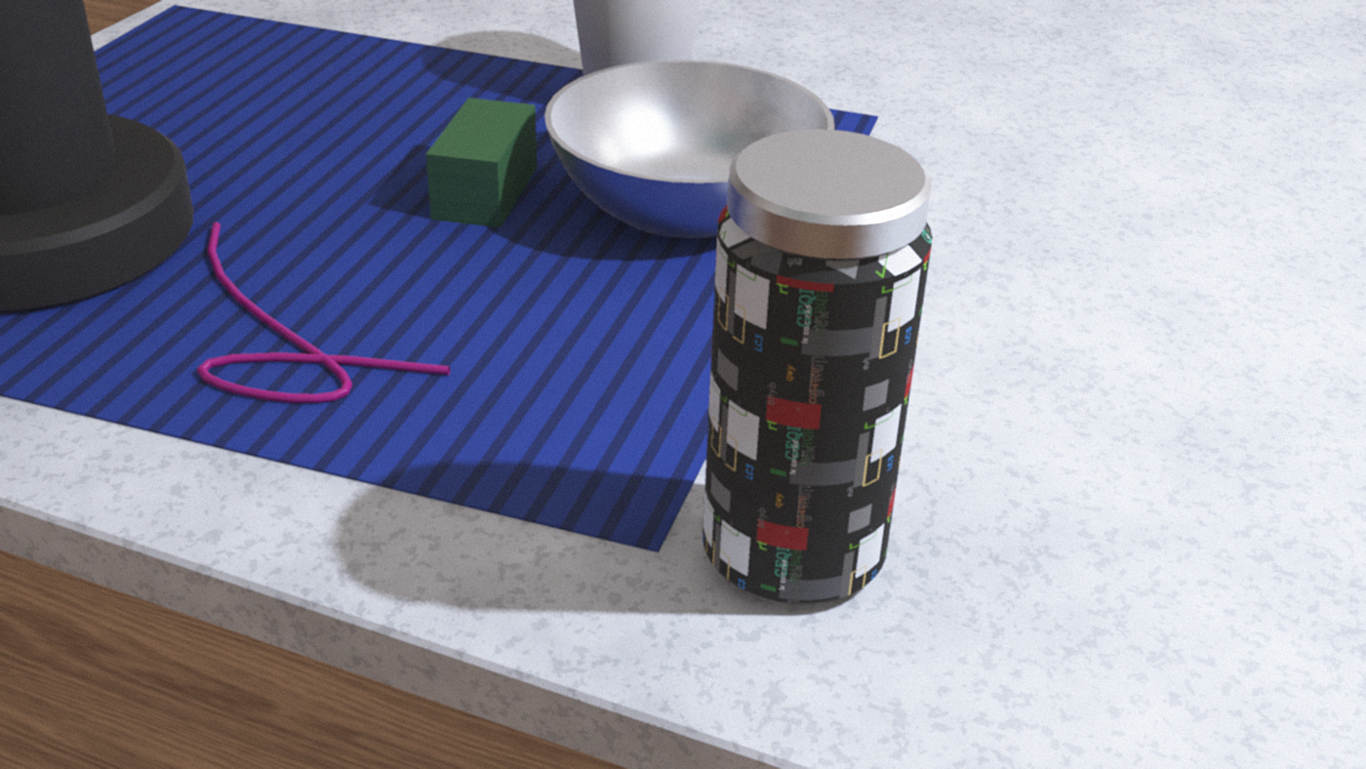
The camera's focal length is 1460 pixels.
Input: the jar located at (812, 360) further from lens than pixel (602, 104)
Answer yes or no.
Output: No.
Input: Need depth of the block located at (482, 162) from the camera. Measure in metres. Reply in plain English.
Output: About 0.697 meters.
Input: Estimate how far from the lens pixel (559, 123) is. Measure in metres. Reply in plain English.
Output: It's about 0.721 meters away.
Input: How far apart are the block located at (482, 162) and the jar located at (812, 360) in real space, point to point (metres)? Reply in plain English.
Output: Estimated: 0.306 meters.
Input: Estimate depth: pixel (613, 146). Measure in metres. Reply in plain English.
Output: 0.755 meters from the camera.
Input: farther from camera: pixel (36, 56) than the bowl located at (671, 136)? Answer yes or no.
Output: No.
